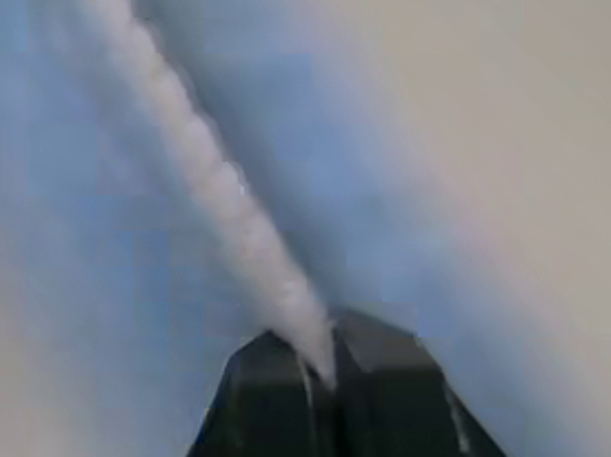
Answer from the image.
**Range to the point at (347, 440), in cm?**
7.0 cm

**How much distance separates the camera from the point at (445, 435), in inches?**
2.6 in

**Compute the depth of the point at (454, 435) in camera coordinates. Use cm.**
6.7 cm

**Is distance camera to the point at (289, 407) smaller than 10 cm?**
Yep

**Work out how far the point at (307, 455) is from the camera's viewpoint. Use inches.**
2.6 in

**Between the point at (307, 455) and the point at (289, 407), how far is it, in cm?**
0.6 cm

